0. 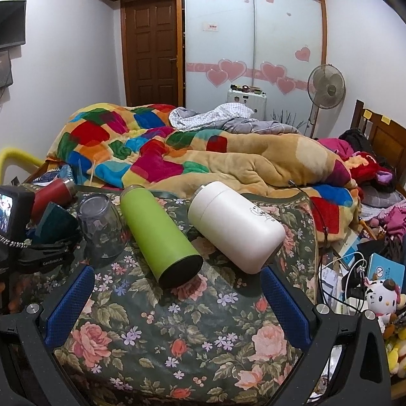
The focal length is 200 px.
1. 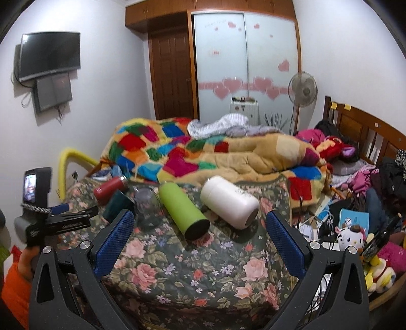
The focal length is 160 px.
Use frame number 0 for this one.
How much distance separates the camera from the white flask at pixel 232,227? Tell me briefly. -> Roughly 23.8 cm.
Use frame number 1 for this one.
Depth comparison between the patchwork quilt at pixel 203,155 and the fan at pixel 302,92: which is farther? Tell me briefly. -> The fan is further away.
